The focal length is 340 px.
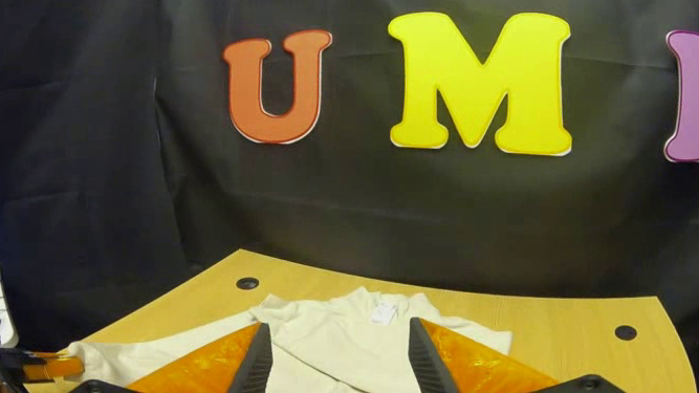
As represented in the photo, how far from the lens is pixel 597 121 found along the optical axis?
1.621 feet

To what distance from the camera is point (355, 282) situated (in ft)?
2.50

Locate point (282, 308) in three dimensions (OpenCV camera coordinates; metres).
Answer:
(-0.132, 0.256, 0.626)

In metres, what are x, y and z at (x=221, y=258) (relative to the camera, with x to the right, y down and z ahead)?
(-0.401, 0.226, 0.989)

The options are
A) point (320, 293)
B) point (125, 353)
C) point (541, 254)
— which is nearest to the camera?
point (125, 353)

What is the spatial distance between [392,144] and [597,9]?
561mm

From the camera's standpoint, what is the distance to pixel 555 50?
490 millimetres

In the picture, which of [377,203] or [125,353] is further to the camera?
[377,203]

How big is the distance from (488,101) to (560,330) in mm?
531

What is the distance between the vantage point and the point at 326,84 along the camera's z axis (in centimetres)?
70.5

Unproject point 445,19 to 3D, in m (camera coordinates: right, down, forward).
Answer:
(0.196, -0.395, 0.560)

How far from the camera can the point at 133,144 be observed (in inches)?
32.86

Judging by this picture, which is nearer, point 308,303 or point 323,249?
point 308,303

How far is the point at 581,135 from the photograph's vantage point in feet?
1.70

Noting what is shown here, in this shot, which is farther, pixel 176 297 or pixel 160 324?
pixel 176 297

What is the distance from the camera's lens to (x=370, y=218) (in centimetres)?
75.3

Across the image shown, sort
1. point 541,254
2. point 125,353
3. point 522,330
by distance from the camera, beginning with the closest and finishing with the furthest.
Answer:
point 125,353 < point 522,330 < point 541,254

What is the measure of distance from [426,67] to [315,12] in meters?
0.30

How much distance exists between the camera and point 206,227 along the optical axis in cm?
97.8

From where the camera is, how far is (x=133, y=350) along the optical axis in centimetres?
45.7

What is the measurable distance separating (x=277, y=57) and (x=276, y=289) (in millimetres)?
623

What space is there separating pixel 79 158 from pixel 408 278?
967mm

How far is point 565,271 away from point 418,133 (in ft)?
1.55
